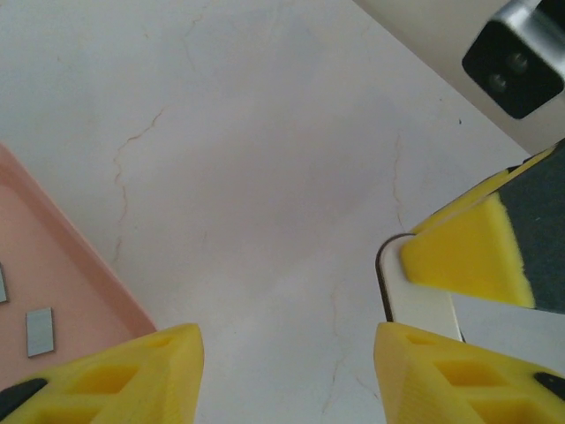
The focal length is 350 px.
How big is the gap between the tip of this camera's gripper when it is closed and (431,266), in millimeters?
57

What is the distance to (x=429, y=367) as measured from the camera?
0.217 feet

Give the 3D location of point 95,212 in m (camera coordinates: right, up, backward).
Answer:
(-0.135, -0.001, -0.249)

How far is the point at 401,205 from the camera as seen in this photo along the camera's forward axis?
359 millimetres

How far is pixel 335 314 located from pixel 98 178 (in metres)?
0.211

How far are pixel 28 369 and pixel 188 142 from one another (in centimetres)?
19.8

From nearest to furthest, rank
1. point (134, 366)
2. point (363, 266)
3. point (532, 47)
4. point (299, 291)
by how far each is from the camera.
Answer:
point (134, 366)
point (532, 47)
point (299, 291)
point (363, 266)

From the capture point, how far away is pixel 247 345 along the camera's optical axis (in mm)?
239

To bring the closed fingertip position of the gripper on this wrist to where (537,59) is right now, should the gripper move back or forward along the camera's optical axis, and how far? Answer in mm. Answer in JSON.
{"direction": "forward", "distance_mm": 42}

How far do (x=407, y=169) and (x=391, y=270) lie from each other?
292 mm

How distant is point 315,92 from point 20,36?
28.8cm

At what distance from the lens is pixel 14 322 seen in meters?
0.200

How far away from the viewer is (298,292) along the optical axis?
271mm

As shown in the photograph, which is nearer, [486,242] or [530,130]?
[486,242]

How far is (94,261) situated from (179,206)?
0.085m

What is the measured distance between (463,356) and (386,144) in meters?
0.357

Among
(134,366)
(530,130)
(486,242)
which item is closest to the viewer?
(134,366)

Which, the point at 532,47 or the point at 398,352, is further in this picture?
the point at 532,47

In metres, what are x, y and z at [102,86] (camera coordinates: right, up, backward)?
(-0.160, 0.112, -0.306)

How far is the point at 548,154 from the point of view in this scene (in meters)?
0.105

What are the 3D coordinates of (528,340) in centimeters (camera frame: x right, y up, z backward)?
(23.2, -12.2, -32.4)

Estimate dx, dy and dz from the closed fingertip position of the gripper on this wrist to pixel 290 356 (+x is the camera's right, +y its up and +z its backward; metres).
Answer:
(0.004, -0.068, -0.151)

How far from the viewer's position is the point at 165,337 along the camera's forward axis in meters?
0.082

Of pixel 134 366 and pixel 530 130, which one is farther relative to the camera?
pixel 530 130

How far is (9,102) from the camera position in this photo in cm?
26.9

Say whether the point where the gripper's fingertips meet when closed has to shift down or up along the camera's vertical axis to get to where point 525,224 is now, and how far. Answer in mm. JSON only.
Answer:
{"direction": "up", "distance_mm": 31}

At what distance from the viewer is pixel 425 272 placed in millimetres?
120
